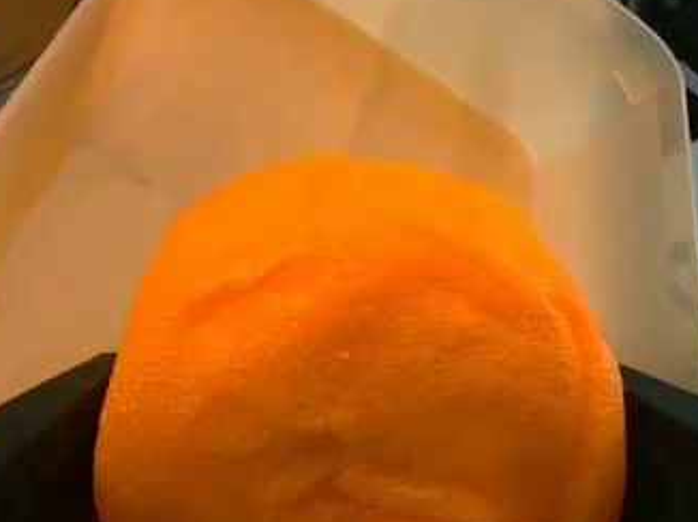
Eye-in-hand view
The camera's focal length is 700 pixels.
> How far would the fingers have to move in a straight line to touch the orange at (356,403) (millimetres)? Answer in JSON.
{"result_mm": 33}
